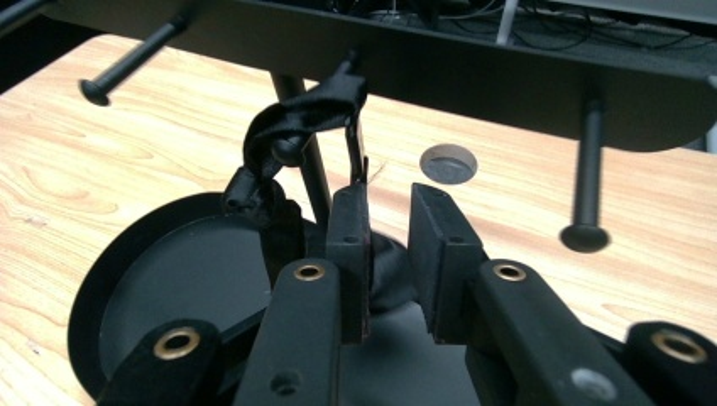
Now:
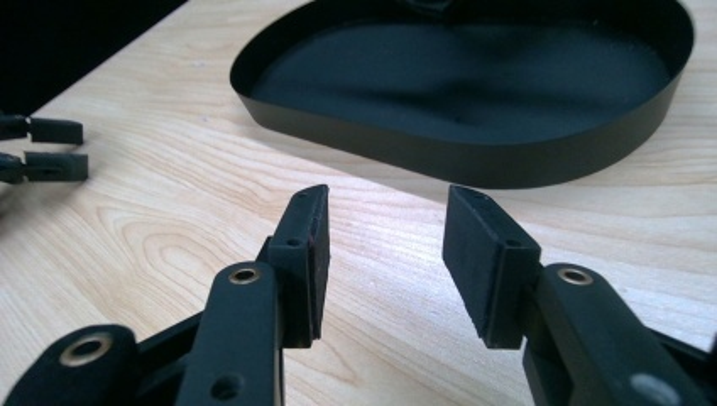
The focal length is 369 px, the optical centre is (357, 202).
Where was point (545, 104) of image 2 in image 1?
out of view
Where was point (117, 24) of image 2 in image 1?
out of view
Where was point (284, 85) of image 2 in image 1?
[147, 313]
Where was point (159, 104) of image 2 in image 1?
out of view
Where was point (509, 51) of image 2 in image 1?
[392, 336]
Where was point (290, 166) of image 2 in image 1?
out of view
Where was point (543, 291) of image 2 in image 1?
on the gripper
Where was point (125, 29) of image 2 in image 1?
out of view
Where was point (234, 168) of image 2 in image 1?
out of view
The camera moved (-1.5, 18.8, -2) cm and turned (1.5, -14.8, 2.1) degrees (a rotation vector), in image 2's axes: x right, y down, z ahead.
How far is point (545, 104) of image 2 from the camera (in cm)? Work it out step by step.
Match in image 1: out of view, so can't triangulate
Depth ~ 20.0 cm
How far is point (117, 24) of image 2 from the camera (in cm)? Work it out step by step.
Match in image 1: out of view, so can't triangulate
Depth ~ 75.1 cm
